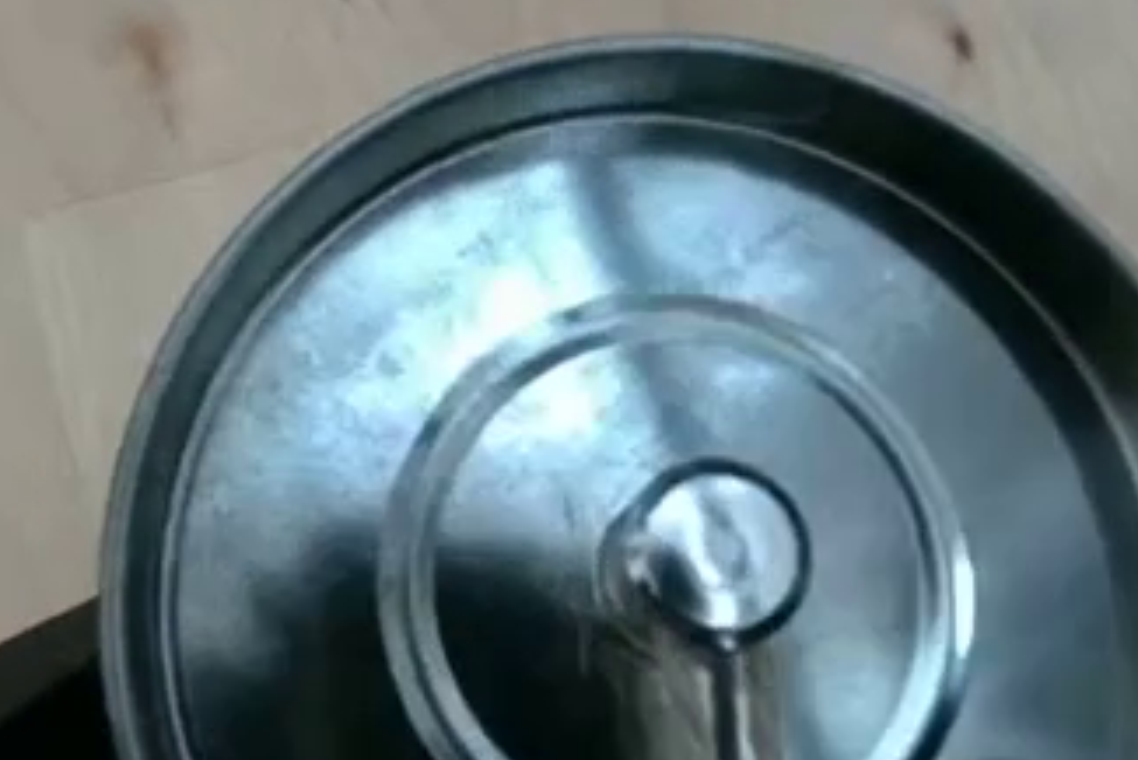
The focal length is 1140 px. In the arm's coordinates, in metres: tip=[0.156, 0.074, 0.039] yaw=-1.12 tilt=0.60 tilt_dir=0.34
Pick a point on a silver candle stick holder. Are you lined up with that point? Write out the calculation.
Silver candle stick holder: pixel (688, 548)
Spot straight below the gripper: (614, 606)
Offset right in the picture ≈ 0.000 m
Offset up in the picture ≈ 0.002 m
Picture right, in the arm's axes = (cos(yaw), sin(yaw)) = (cos(-1.12), sin(-1.12)) = (0.436, -0.900)
Picture up, in the arm's axes = (-sin(yaw), cos(yaw)) = (0.900, 0.436)
Move = offset right · picture right + offset up · picture up = 0.000 · (0.436, -0.900) + 0.002 · (0.900, 0.436) = (0.002, 0.001) m
New position = tip + move = (0.156, 0.074) + (0.002, 0.001) = (0.158, 0.075) m
Distance to move = √(0.002² + 0.001²) = 0.002 m
Lined up (within 0.02 m)? 0.002 < 0.02, so yes
